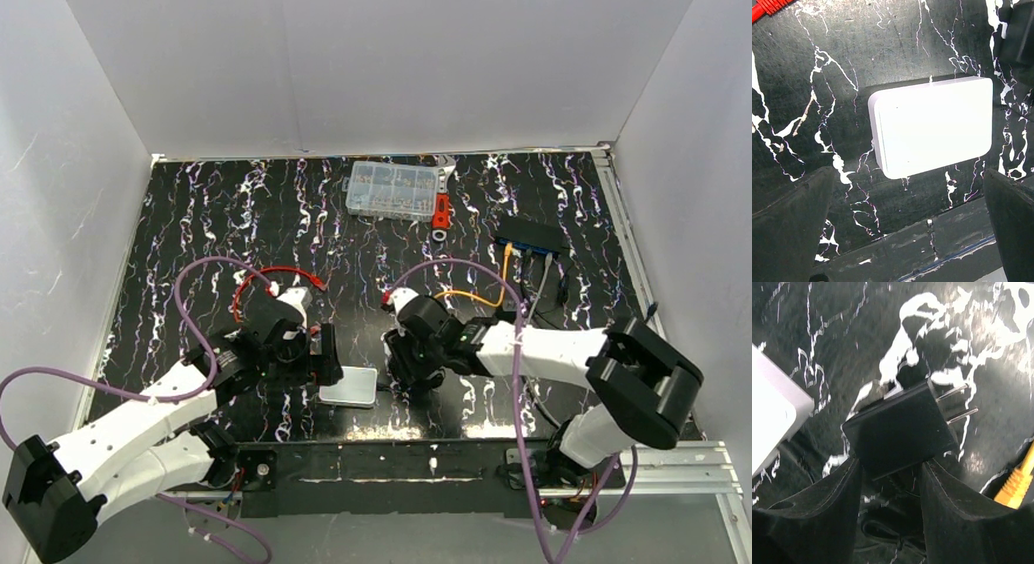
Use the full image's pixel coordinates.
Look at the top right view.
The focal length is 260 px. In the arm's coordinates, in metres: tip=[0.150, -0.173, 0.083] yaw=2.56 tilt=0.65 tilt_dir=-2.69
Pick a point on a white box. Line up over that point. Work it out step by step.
White box: at (931, 126)
Spot straight below the gripper: (883, 146)
Error right in the picture ≈ 0.039 m
Error up in the picture ≈ 0.014 m
Picture right, in the arm's axes = (cos(yaw), sin(yaw)) = (cos(2.56), sin(2.56)) = (-0.836, 0.549)
Picture up, in the arm's axes = (-sin(yaw), cos(yaw)) = (-0.549, -0.836)
Move = error right × picture right + error up × picture up = 0.039 × (-0.836, 0.549) + 0.014 × (-0.549, -0.836) = (-0.040, 0.010) m
Goal = tip + move = (0.150, -0.173) + (-0.040, 0.010) = (0.110, -0.163) m
Distance to move = √((-0.040)² + 0.010²) = 0.041 m
Lined up already (within 0.02 m)? 0.041 ≥ 0.02, so no
